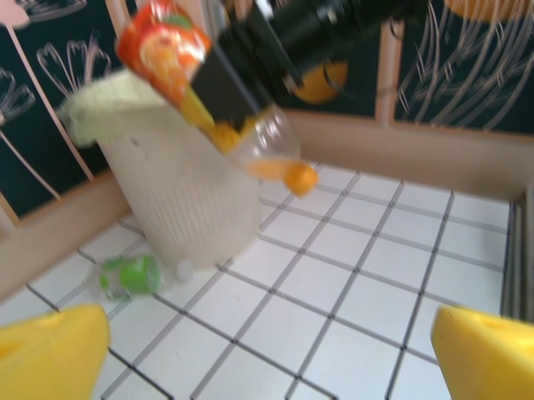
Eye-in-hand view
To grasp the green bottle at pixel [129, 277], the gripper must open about 65 millimetres.
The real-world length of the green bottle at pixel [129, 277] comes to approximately 153 millimetres.
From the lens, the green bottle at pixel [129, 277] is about 509 millimetres away.
